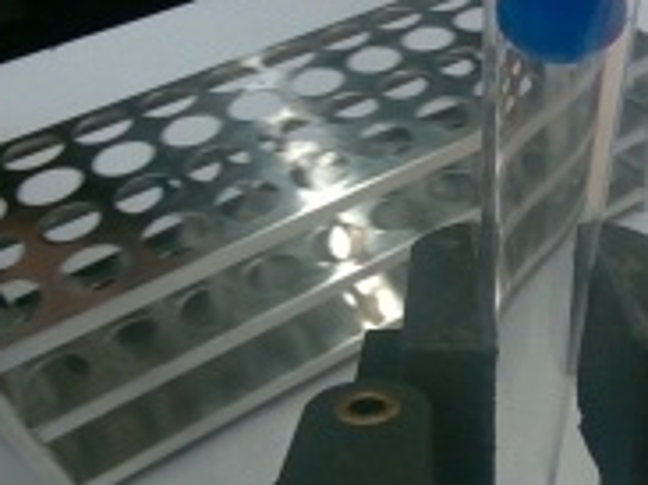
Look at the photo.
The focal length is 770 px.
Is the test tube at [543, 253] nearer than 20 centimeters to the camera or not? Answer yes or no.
Yes.
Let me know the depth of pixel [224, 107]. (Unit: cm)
Roughly 27.8 centimeters.
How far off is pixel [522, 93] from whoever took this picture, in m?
Roughly 0.065 meters.
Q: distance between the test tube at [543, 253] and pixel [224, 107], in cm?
Roughly 21.3 centimeters.
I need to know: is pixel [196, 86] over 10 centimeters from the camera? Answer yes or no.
Yes.
